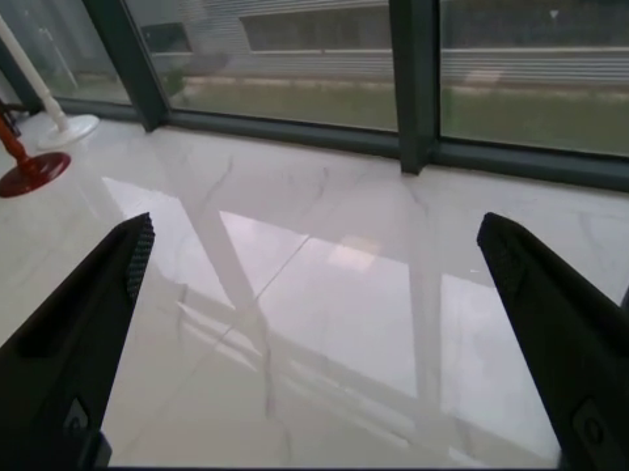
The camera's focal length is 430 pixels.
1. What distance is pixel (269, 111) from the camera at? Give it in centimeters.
~209.6 cm
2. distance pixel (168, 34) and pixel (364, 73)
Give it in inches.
~44.7 in
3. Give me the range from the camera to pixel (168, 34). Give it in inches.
~84.2 in
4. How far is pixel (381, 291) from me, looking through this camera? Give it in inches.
~47.1 in
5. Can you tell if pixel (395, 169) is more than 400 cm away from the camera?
No
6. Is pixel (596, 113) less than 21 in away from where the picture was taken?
No
